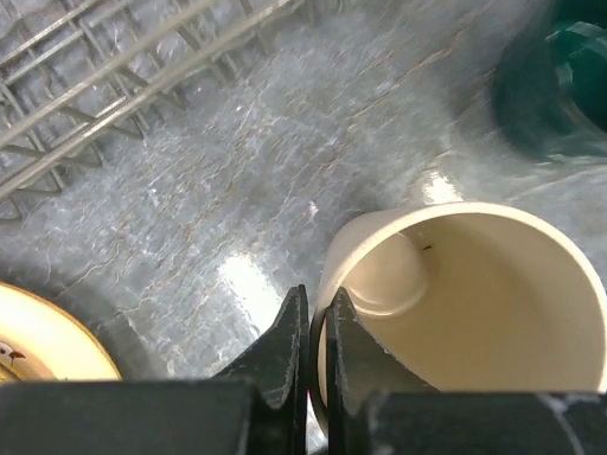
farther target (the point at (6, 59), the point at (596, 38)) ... The point at (6, 59)
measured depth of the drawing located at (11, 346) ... 27.1 centimeters
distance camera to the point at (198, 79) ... 27.5 centimeters
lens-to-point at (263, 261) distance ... 27.3 centimeters
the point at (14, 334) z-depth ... 26.8 centimeters
